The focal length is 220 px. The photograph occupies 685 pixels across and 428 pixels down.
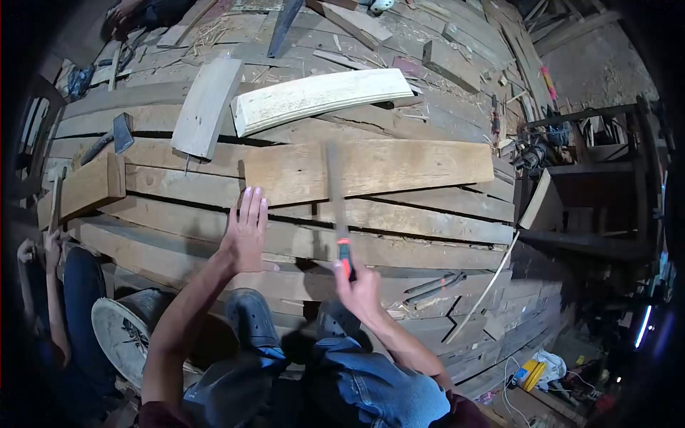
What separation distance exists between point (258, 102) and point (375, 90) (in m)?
0.29

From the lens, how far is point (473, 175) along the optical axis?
52.5cm

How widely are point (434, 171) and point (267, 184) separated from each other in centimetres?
37.4

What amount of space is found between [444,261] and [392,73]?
572 millimetres

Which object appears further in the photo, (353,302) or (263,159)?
(263,159)

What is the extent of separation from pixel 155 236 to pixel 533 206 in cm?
133.5

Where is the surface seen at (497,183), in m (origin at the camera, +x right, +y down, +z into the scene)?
(0.560, -0.106, 0.674)

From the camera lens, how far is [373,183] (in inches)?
17.82

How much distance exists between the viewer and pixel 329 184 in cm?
41.6

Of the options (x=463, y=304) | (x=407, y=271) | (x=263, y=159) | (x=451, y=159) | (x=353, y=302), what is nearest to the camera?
(x=353, y=302)

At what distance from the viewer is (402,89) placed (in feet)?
1.73

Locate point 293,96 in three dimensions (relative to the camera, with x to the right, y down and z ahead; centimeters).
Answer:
(-12.3, -25.9, 43.5)

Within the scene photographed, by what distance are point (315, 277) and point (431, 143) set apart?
429 mm

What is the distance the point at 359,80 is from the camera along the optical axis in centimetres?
48.5

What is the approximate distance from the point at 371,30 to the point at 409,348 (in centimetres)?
92.7

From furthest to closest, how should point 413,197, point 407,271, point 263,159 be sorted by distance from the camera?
point 407,271, point 413,197, point 263,159

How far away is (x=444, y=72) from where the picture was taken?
0.69 metres

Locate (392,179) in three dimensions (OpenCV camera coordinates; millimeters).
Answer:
(96, -70, 461)

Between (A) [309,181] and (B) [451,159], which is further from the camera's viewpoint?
(B) [451,159]

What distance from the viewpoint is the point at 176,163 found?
38.7cm

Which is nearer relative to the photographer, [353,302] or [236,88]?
[353,302]

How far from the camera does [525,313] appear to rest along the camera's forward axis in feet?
3.32

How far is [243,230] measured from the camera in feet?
1.25
